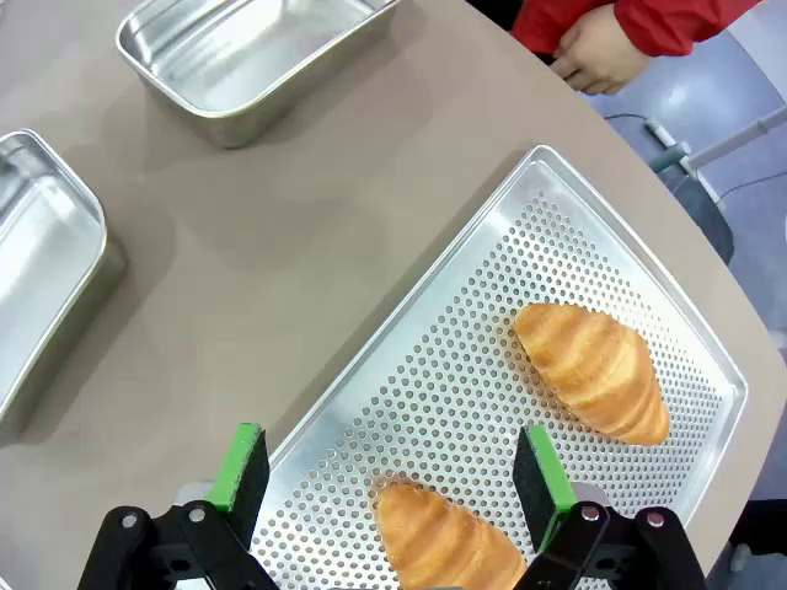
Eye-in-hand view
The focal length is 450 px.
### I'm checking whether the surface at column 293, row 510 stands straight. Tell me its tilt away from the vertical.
90°.

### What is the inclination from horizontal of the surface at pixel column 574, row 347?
22°.

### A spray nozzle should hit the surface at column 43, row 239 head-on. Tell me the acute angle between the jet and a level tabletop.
88°.

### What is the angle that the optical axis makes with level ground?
75°.

